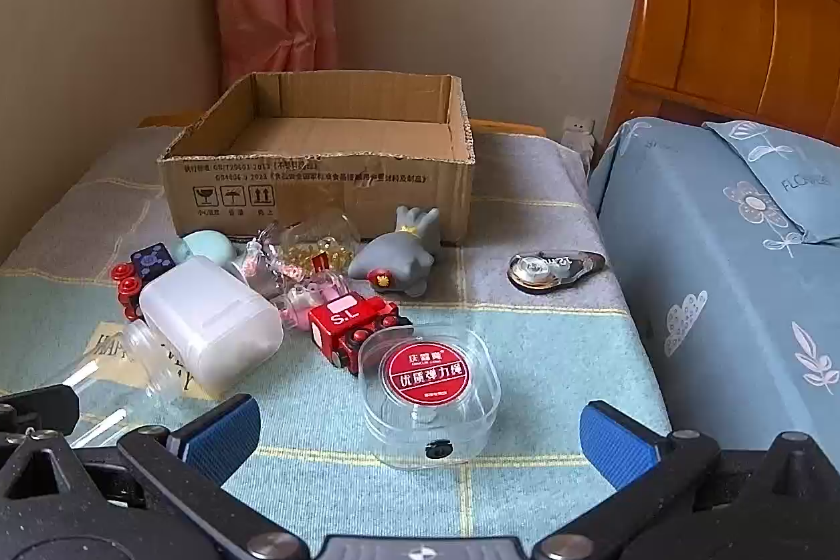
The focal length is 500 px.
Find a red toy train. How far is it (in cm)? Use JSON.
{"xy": [344, 324], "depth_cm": 30.3}
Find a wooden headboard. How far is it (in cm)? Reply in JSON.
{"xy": [764, 19], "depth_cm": 85.5}
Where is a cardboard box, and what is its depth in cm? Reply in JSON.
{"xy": [332, 140], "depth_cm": 52.9}
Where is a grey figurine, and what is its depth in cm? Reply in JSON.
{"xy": [396, 260], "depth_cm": 33.6}
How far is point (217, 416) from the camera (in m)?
0.108
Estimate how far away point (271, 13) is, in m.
0.812
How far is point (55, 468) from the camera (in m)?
0.067
